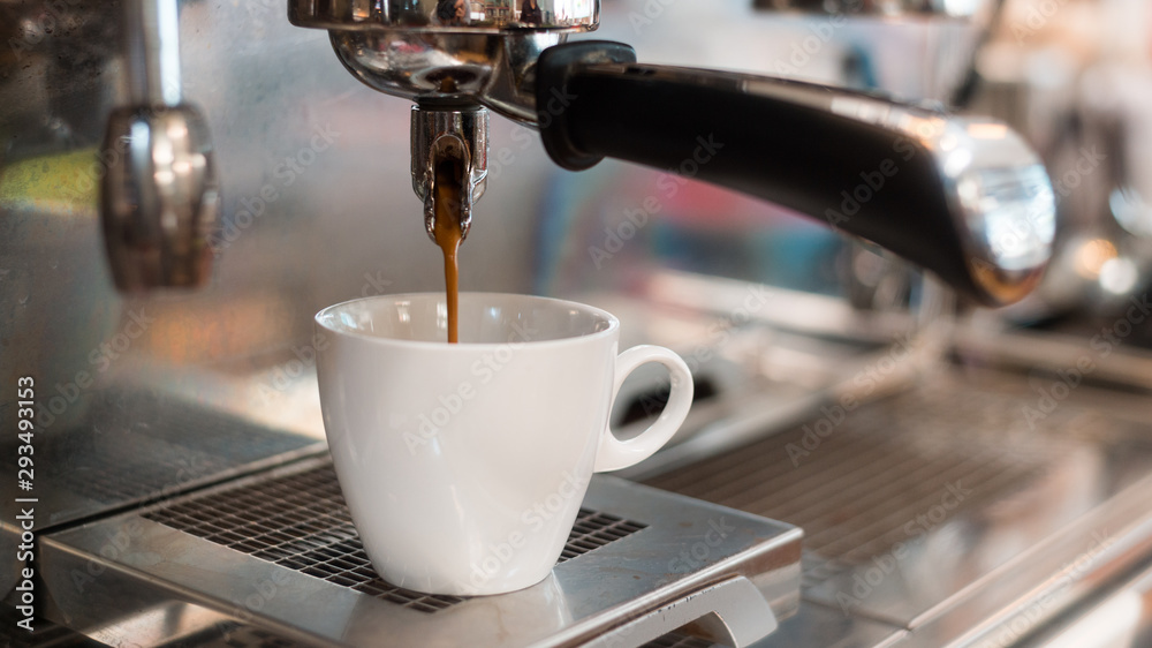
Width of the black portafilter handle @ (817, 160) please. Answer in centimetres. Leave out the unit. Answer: 2.8
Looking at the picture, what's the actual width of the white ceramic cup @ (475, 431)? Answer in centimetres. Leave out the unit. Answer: 7.5
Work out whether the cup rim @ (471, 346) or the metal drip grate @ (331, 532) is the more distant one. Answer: metal drip grate
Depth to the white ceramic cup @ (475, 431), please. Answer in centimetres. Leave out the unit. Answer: 43.9
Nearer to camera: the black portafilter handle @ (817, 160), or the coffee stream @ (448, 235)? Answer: black portafilter handle
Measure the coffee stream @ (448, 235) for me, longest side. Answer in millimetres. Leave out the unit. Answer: 46
